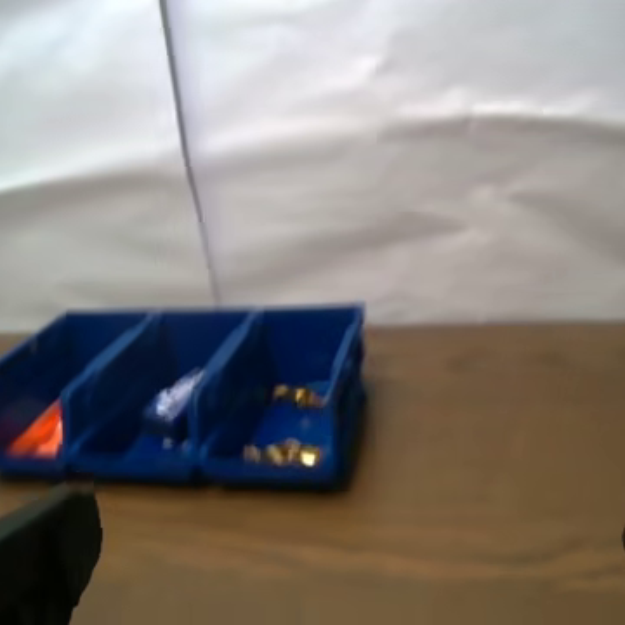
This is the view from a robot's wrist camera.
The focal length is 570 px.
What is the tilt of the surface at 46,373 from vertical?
3 degrees
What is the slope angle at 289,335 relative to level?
85 degrees
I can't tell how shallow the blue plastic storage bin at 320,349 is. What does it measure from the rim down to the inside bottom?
3.1 inches
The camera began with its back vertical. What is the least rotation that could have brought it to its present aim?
23 degrees
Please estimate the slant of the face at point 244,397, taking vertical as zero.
2 degrees
